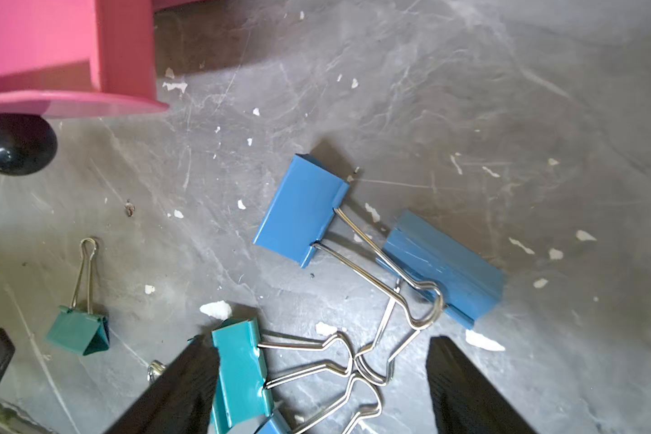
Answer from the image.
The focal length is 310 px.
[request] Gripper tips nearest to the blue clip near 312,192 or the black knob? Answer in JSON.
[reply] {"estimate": "blue clip"}
